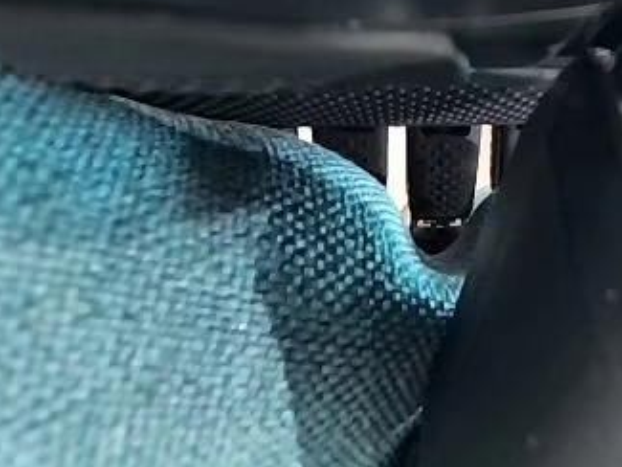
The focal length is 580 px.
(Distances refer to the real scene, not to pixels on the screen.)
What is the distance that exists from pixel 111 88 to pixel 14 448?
4.9 cm

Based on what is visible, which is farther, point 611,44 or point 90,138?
point 90,138

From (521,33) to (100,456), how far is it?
78mm

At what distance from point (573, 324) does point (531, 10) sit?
1.36 inches

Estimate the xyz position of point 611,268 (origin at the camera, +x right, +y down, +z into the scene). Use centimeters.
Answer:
(3.2, 0.4, 5.8)

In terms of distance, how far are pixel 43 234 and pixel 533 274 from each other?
0.063 meters

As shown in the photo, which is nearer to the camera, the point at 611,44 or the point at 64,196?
the point at 611,44

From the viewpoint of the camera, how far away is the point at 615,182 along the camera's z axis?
0.186ft

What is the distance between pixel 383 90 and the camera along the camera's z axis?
0.230 feet

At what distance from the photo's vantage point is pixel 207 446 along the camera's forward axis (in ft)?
0.291

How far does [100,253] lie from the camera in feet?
0.284

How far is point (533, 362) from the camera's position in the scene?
0.068 m

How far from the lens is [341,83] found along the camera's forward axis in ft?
0.223

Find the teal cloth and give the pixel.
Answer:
[22, 356]

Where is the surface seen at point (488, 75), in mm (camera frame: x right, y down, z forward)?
(23, -20, 70)

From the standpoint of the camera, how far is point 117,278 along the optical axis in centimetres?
8.8

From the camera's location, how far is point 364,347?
0.082 m
